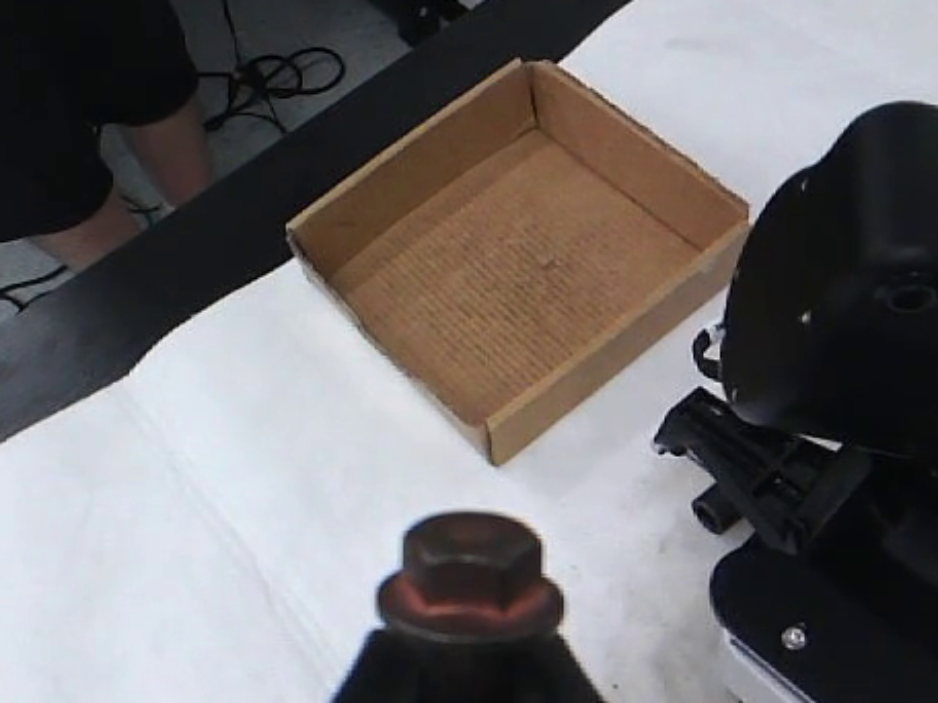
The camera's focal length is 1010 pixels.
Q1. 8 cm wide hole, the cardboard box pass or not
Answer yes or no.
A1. no

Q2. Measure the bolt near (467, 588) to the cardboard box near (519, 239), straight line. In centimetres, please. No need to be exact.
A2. ~42 cm

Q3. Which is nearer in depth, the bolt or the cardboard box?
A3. the bolt

